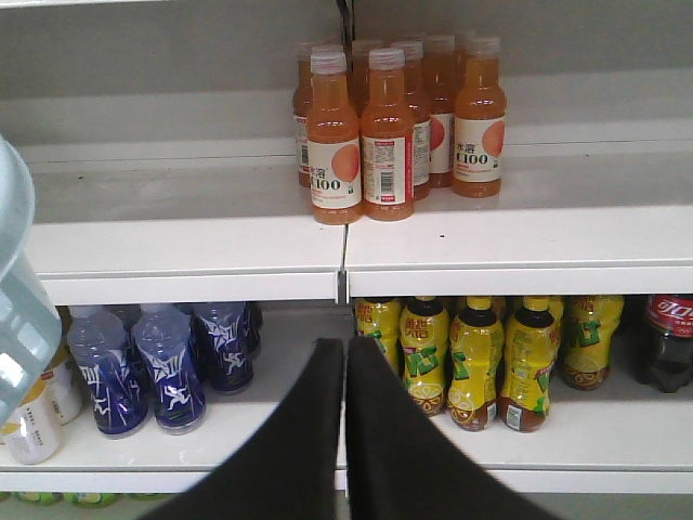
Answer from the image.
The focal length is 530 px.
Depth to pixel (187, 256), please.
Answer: 61.1 centimetres
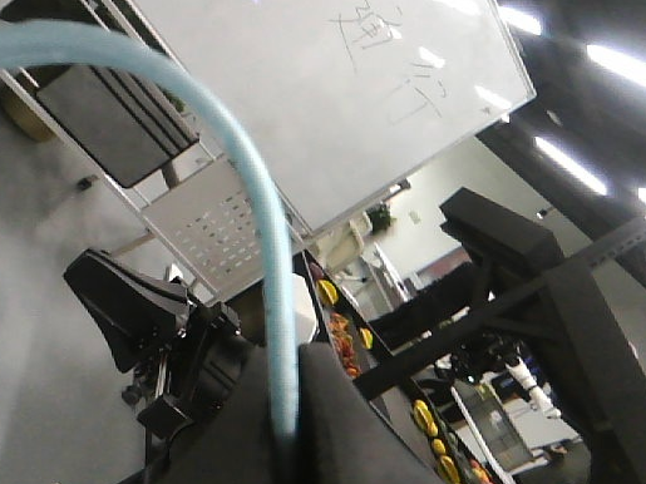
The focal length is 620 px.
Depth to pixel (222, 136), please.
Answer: 9.7 centimetres
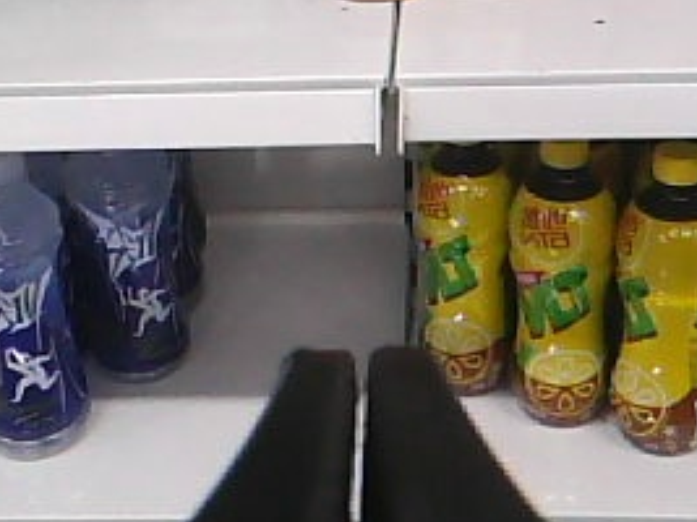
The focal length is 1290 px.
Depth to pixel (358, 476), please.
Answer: 10.7 centimetres
